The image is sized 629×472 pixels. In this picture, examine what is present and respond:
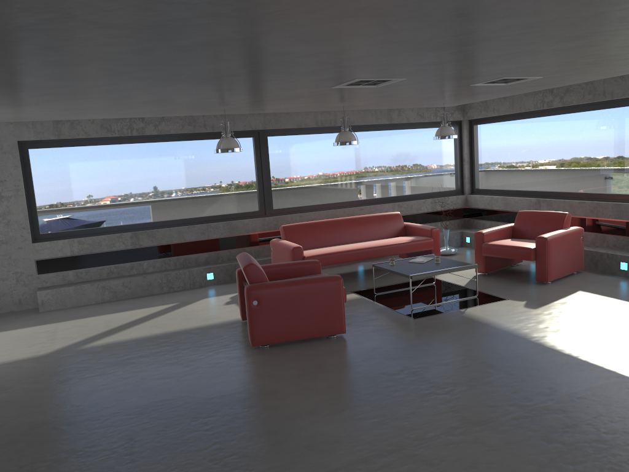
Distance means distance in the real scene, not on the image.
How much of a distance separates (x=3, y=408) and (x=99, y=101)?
9.87ft

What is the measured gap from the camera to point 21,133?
783 centimetres

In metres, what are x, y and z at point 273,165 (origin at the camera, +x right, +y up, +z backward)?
(-0.72, 1.23, -9.52)

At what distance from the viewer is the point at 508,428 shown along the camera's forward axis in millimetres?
3736

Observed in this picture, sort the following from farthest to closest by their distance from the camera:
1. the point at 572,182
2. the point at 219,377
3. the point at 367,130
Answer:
1. the point at 367,130
2. the point at 572,182
3. the point at 219,377

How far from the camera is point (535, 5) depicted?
2.89 m

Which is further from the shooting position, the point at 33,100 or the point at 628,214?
the point at 628,214

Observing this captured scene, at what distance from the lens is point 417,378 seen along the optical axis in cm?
467

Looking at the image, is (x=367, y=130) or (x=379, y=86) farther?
(x=367, y=130)

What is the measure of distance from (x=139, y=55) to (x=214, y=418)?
2673 mm

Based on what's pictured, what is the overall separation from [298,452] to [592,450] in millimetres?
1860

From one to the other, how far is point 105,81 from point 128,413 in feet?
8.73

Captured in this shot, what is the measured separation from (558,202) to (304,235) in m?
4.19

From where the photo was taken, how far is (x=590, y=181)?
8531 mm

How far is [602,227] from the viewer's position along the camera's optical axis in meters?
8.22

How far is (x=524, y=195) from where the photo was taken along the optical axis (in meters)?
9.74

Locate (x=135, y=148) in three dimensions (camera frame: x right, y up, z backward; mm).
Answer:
(-2824, 1380, -8591)

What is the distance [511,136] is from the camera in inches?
392

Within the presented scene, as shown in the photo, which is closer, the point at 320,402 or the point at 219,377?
the point at 320,402

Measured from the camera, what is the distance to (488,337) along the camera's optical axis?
18.2 feet

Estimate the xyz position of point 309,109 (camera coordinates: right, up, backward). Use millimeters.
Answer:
(-68, 1873, -8043)

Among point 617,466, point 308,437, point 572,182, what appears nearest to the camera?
point 617,466

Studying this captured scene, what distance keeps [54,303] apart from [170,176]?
259 cm
